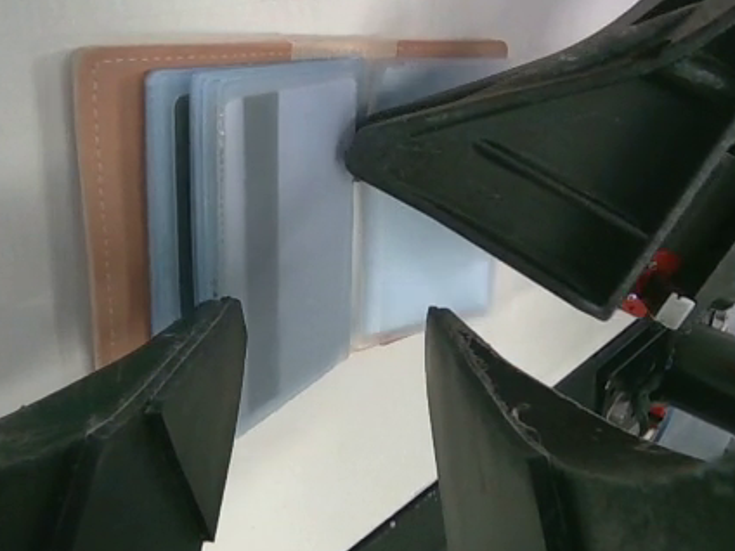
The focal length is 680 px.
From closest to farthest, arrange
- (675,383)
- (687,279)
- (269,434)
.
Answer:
(687,279), (269,434), (675,383)

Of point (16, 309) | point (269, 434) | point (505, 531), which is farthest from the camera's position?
point (269, 434)

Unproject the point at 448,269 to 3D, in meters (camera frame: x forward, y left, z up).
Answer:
(0.253, -0.030, 0.002)

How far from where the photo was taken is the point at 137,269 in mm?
167

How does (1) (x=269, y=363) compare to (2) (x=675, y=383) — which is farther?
(2) (x=675, y=383)

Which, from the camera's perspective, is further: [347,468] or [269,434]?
[347,468]

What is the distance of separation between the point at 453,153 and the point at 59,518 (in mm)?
139

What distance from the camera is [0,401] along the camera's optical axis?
156 mm

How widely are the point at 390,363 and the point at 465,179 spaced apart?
0.100m

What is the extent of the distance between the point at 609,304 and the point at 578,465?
117 millimetres

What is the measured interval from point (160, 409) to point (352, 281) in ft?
0.432

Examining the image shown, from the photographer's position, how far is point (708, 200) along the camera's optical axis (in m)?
0.167

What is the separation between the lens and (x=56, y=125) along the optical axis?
143 mm

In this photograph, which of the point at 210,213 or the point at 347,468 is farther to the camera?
the point at 347,468

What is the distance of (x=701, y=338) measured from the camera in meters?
0.458

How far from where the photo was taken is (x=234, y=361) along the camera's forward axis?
14.4cm

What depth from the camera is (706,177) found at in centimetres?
16.2

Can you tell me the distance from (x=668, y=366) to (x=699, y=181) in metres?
0.336

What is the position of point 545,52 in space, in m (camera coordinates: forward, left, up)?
(0.264, -0.070, 0.088)

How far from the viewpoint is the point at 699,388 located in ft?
1.473

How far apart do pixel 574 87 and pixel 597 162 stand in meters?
0.020

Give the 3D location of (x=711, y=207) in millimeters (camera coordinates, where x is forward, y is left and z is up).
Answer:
(168, -85, 17)

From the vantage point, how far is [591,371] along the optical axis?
16.06 inches
